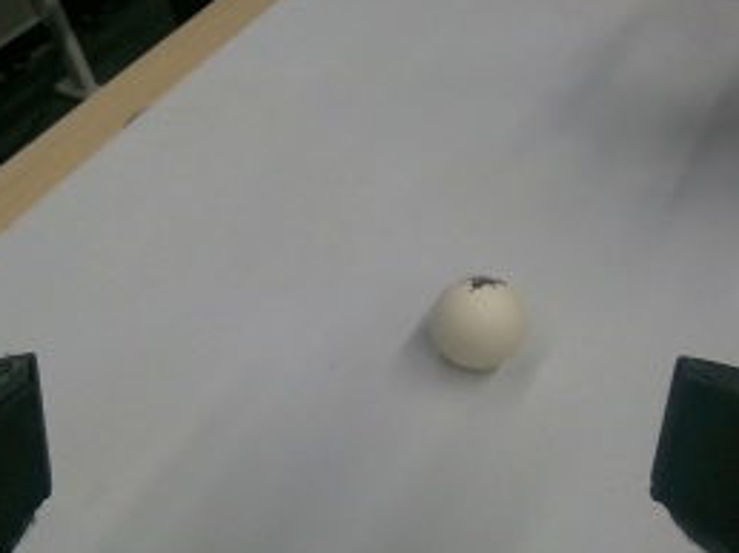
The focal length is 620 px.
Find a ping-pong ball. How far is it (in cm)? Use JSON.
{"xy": [479, 319], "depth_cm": 25.4}
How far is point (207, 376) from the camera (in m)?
0.305
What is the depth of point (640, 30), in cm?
42.1
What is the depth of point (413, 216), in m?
0.349
